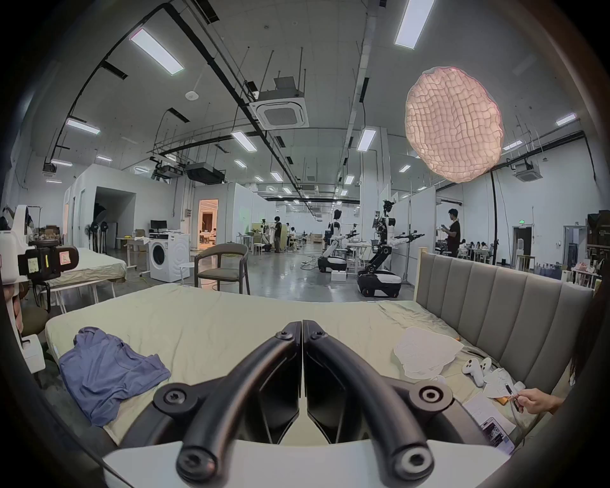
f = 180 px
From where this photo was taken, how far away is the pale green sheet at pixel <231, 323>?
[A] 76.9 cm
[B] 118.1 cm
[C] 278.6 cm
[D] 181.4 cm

[A] 76.9 cm

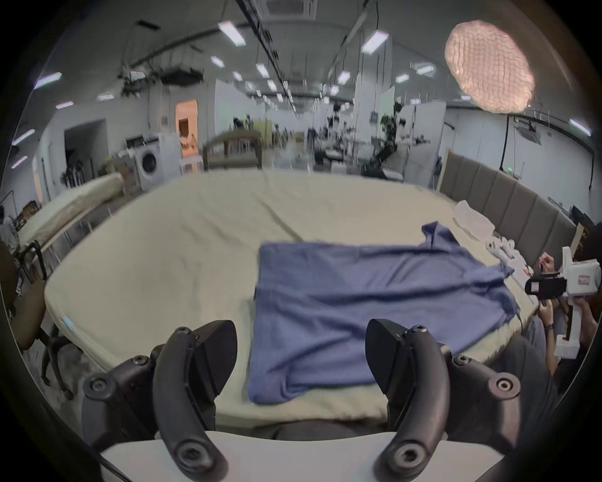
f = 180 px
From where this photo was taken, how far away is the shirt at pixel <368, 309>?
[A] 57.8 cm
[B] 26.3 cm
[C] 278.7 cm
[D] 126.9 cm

[B] 26.3 cm

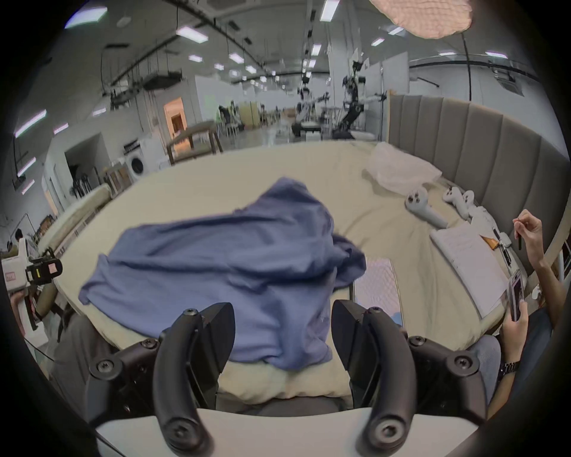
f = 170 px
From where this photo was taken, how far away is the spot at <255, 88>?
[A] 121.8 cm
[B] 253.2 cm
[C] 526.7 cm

[C] 526.7 cm

